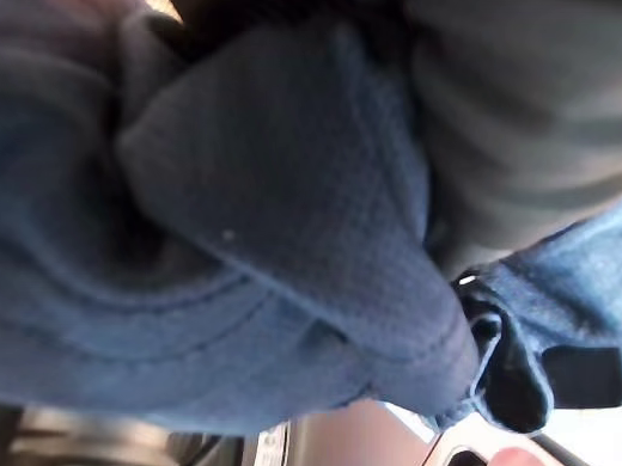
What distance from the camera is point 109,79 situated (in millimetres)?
75

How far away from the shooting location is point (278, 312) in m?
0.073

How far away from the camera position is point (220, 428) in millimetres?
85

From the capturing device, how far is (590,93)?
50 millimetres

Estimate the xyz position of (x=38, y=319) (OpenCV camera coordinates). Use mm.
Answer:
(-46, 15, 67)

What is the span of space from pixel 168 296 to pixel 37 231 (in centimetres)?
2.2

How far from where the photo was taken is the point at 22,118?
6.8 cm

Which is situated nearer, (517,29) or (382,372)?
(517,29)

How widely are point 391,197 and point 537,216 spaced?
2.8cm

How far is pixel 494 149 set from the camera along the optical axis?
0.061m

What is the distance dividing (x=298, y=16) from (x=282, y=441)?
30.7 centimetres

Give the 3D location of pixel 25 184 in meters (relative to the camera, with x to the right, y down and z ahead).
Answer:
(-0.046, -0.008, 0.065)

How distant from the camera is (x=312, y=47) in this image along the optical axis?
6.9 cm

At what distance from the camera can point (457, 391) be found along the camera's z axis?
78 millimetres

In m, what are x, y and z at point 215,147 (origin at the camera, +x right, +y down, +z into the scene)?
(-0.016, -0.015, 0.067)

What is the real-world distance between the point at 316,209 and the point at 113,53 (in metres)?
0.051

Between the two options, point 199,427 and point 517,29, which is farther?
point 199,427

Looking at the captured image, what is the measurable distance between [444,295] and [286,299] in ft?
0.102

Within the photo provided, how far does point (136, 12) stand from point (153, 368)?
0.072 metres

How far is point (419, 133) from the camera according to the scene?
0.219 feet
